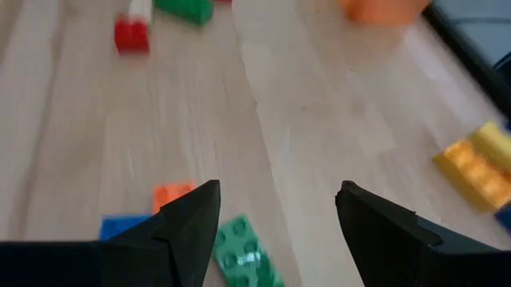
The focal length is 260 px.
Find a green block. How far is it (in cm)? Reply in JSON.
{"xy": [247, 267], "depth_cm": 17.2}
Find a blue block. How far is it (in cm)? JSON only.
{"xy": [116, 223], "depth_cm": 17.4}
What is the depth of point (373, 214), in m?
0.078
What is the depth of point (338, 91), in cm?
29.6
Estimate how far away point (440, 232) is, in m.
0.063
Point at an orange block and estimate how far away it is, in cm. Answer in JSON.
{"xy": [169, 192], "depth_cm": 19.0}
